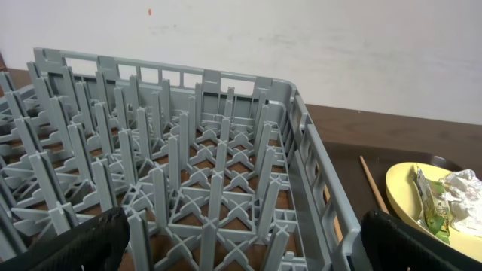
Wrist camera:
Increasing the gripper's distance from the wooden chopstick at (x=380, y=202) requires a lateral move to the left.
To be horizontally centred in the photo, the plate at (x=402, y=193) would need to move left.
